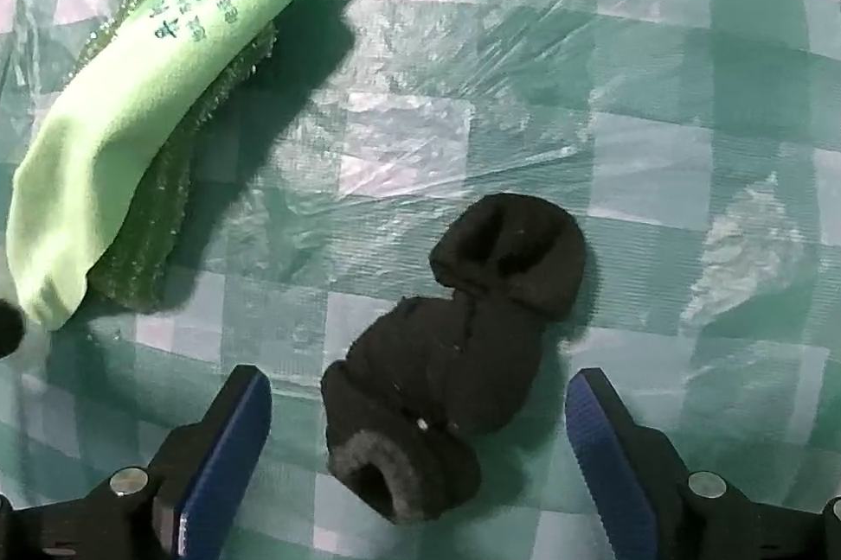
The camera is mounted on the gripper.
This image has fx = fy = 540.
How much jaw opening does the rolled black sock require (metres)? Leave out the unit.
0.041

